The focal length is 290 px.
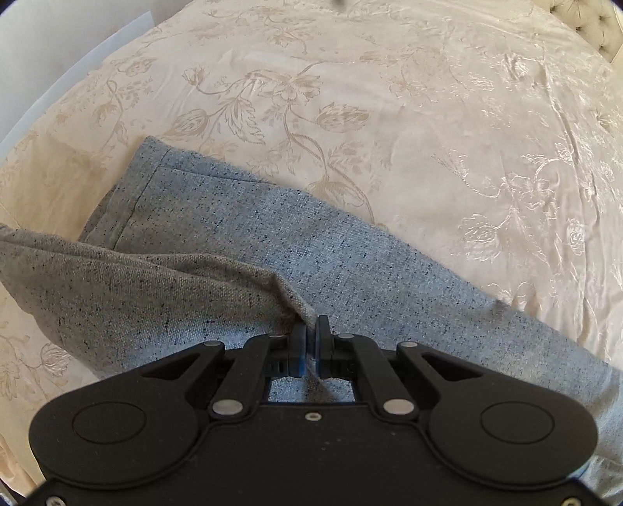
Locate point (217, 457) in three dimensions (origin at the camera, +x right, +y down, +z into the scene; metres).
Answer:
(-0.019, 0.039, 0.044)

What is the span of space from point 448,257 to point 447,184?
3.16 inches

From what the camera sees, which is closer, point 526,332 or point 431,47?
point 526,332

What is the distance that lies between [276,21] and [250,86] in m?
0.218

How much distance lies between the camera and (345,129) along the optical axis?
0.919 ft

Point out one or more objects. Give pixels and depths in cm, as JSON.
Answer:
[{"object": "cream embroidered bedspread", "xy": [389, 78], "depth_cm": 32.4}]

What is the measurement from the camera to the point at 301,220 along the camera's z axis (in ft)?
0.732

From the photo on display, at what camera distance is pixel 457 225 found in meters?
0.247

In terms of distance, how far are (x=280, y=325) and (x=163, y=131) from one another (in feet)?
0.859

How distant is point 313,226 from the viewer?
222mm

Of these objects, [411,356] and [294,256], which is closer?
[411,356]

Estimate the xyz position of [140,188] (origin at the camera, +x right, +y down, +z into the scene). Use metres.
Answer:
(-0.161, -0.063, 0.227)

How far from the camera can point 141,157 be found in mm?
239

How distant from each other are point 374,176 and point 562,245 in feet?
0.792

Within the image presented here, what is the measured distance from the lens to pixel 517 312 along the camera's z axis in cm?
21.6

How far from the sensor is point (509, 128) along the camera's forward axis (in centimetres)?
31.5

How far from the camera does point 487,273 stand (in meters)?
0.232

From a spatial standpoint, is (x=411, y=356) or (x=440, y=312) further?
(x=440, y=312)
